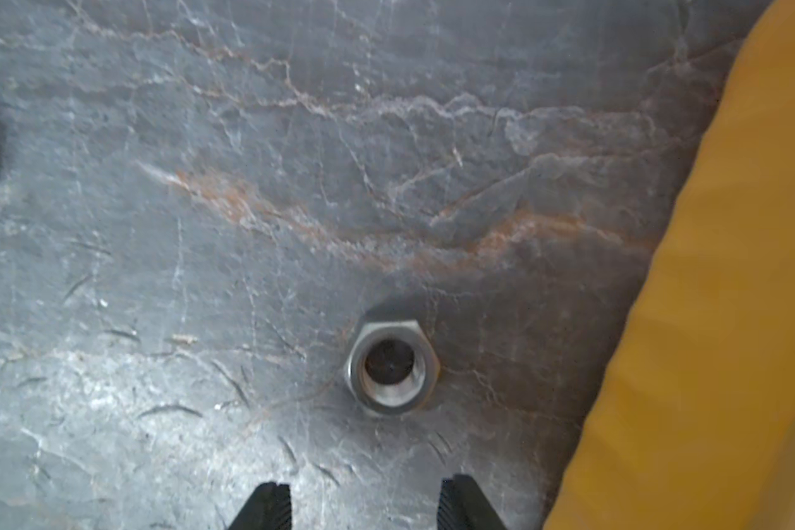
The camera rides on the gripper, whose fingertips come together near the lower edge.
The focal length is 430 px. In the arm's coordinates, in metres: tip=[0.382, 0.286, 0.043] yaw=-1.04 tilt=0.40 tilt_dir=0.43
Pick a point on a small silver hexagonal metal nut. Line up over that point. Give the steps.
Small silver hexagonal metal nut: at (394, 367)
Going straight down, the gripper lands at: (364, 454)
Gap right in the picture ≈ 0.009 m
Gap up in the picture ≈ 0.025 m
Picture right, in the arm's axes = (cos(yaw), sin(yaw)) = (cos(-1.04), sin(-1.04)) = (0.506, -0.862)
Picture up, in the arm's axes = (-sin(yaw), cos(yaw)) = (0.862, 0.506)
Move = gap right × picture right + gap up × picture up = 0.009 × (0.506, -0.862) + 0.025 × (0.862, 0.506) = (0.026, 0.005) m
Target = tip + move = (0.382, 0.286) + (0.026, 0.005) = (0.408, 0.291) m
Distance to move = √(0.026² + 0.005²) = 0.026 m
Lined up to begin with (within 0.02 m)? 0.026 ≥ 0.02, so no
